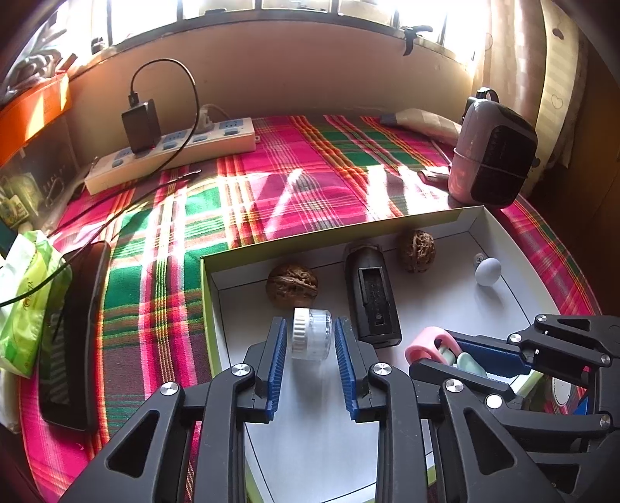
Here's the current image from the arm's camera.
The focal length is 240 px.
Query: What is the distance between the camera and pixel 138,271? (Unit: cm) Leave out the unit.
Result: 15.4
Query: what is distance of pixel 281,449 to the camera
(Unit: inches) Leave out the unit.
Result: 3.7
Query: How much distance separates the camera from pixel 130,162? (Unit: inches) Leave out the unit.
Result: 8.7
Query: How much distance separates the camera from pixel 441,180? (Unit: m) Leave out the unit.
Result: 0.259
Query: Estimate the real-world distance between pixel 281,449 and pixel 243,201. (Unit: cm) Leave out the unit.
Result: 19.5
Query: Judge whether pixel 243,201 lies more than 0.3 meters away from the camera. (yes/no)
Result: no
